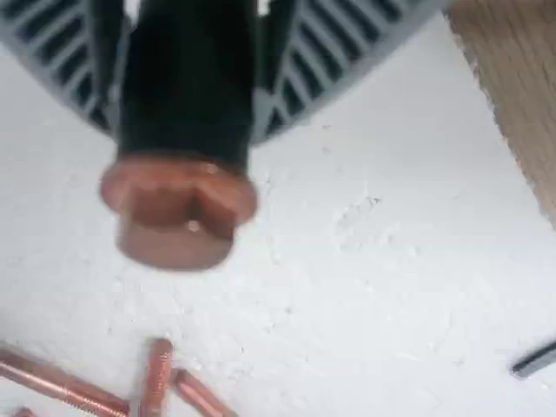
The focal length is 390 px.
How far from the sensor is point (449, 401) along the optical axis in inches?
8.17

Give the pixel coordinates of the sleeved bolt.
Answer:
(178, 208)

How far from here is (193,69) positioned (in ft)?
0.333

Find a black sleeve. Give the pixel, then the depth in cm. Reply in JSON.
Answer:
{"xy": [187, 78], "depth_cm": 10.0}

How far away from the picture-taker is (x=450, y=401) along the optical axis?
0.207 metres

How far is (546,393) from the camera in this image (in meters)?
0.203
